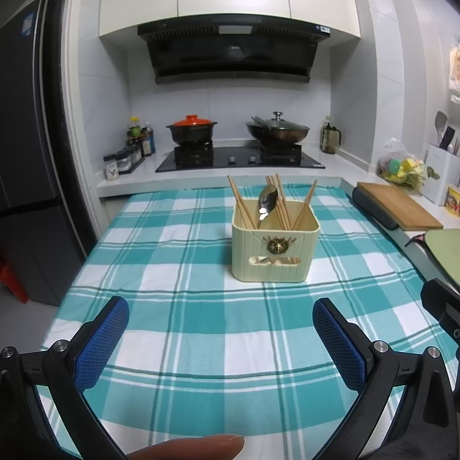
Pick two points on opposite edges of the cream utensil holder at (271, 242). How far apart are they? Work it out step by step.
Real size ≈ 15.2 cm
Edges: (232, 243), (315, 245)
Apparent size = √((315 - 232)² + (245 - 243)²) = 83 px
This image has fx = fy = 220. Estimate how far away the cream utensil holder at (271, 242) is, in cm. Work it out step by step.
Distance from the camera = focal length × real size / apparent size = 220 × 15.2 / 83 = 40.3 cm
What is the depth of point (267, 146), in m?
0.99
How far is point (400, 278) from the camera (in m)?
0.39
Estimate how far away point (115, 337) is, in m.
0.09
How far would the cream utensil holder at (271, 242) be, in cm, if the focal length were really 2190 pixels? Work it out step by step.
Distance from the camera = focal length × real size / apparent size = 2190 × 15.2 / 83 = 401.1 cm
